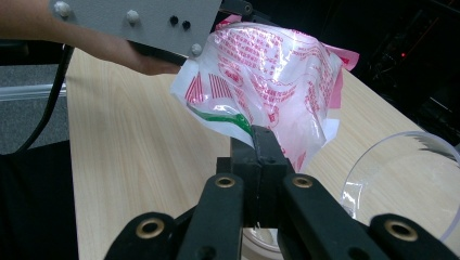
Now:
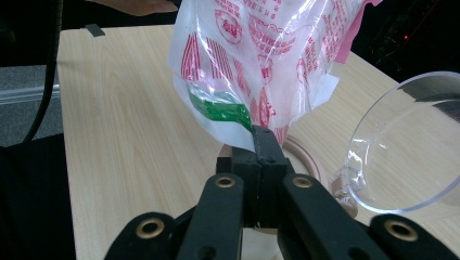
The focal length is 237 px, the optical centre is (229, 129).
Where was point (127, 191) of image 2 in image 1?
[130, 209]
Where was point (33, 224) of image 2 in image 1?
[35, 236]
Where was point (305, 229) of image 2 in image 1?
on the gripper
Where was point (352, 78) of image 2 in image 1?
[349, 100]
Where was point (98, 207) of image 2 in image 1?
[102, 225]
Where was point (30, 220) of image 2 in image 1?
[33, 231]
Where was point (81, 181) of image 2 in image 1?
[87, 198]
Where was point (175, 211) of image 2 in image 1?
hidden
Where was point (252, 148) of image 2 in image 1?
moved
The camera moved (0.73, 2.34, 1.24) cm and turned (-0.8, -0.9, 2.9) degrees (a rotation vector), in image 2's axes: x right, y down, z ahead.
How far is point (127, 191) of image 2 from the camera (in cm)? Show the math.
Match in image 1: (130, 209)
Lens distortion: small
Corrected for the turn = (130, 209) rotated by (0.8, 0.9, -2.9) degrees = (139, 210)
Disparity in y = 210 - 191 = 19 px
Pixels from centre = 210 - 129 = 81 px
Depth = (focal length * move down - pixels from centre * move ahead) / disparity = (237 * 2.34 - 81 * 1.24) / 19 = (554.58 - 100.44) / 19 = 454.14 / 19 = 23.9 cm
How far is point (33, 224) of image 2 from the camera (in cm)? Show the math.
Match in image 1: (35, 236)
Lens distortion: small
Corrected for the turn = (35, 236) rotated by (0.8, 0.9, -2.9) degrees = (48, 240)
Disparity in y = 240 - 224 = 16 px
Pixels from centre = 240 - 129 = 111 px
Depth = (focal length * move down - pixels from centre * move ahead) / disparity = (237 * 2.34 - 111 * 1.24) / 16 = (554.58 - 137.64) / 16 = 416.94 / 16 = 26.1 cm
